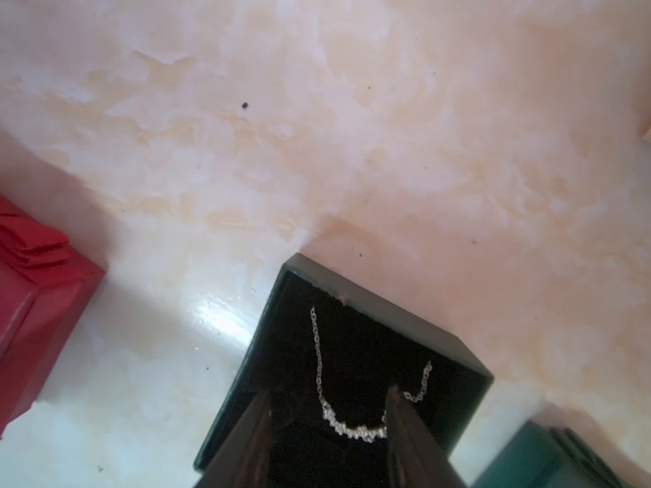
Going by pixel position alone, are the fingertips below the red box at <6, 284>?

yes

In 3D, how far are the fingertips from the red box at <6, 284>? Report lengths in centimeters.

11.7

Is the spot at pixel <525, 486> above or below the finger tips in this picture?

below

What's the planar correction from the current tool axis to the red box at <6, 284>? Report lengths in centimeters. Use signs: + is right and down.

(-11.1, -3.3)

